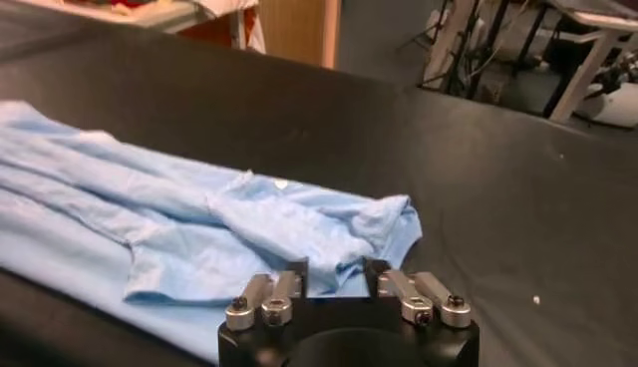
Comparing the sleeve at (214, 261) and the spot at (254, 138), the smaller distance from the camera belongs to the sleeve at (214, 261).
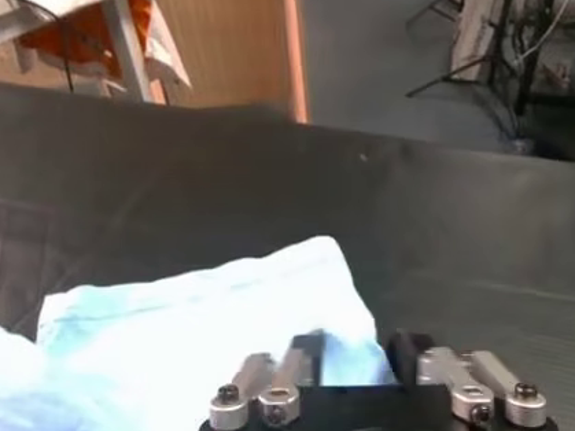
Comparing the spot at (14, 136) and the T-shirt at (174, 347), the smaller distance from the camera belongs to the T-shirt at (174, 347).
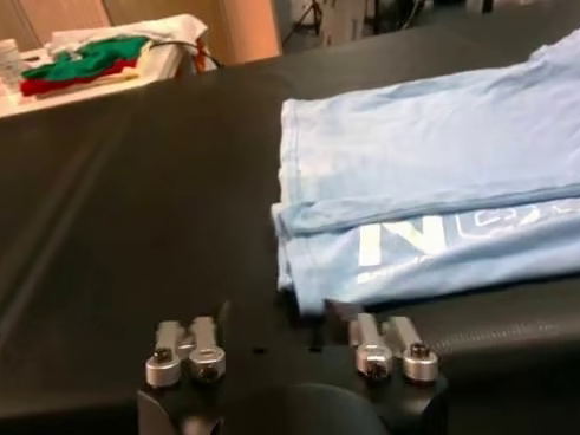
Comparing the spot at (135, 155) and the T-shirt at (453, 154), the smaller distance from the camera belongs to the T-shirt at (453, 154).
